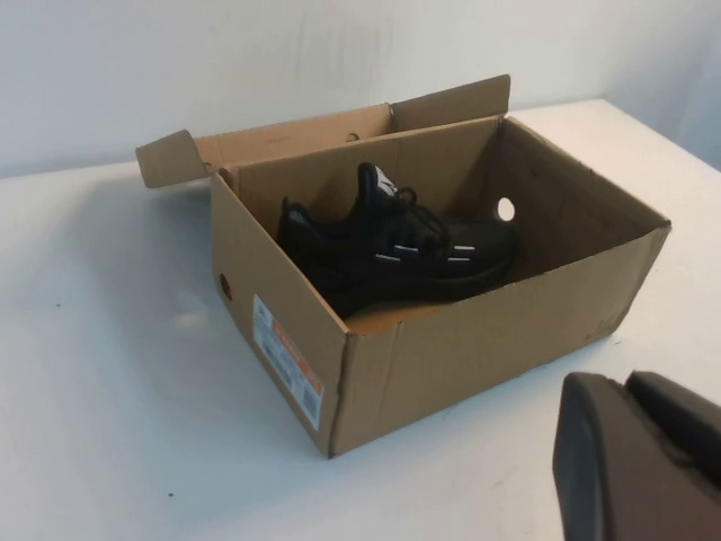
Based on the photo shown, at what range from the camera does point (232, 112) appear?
2.531 ft

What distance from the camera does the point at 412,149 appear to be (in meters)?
0.618

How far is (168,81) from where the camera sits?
71.7 centimetres

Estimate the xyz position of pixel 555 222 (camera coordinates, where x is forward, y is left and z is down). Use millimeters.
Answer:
(640, -186, -59)

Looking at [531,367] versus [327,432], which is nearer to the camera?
[327,432]

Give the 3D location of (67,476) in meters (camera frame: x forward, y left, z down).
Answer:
(0.466, 0.196, 0.129)

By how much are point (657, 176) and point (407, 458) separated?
1.885 feet

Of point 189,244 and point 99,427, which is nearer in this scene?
point 99,427

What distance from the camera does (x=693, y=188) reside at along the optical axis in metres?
0.860

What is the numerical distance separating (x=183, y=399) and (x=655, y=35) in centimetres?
89.9

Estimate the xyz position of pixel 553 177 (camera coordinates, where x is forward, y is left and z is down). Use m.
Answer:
(0.628, -0.180, -0.099)

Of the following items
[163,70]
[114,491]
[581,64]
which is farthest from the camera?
[581,64]

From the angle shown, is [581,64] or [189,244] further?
[581,64]

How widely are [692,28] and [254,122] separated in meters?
0.722

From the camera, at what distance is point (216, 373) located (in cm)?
54.8

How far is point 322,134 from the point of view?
30.24 inches

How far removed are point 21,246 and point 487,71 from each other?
0.609 meters

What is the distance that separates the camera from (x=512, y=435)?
0.528 m

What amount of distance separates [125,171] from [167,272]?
185 mm

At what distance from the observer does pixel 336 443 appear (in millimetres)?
484

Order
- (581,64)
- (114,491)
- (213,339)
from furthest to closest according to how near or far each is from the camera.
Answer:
1. (581,64)
2. (213,339)
3. (114,491)

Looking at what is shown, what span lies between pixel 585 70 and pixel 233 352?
725 millimetres

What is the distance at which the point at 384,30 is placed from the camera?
0.797 meters
